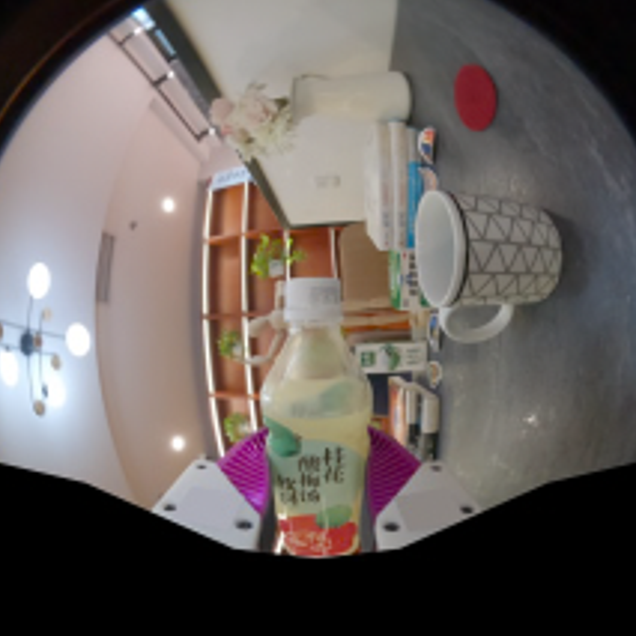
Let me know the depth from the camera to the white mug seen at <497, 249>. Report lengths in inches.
4.5 inches or so.

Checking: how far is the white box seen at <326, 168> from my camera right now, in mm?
Depth: 807 millimetres.

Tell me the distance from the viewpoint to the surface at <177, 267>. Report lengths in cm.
About 220.2 centimetres.

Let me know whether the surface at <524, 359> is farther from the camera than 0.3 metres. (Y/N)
N.

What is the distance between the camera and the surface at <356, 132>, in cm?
Depth: 60.8 centimetres.

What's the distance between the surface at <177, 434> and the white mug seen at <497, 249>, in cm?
About 262.2 centimetres apart.

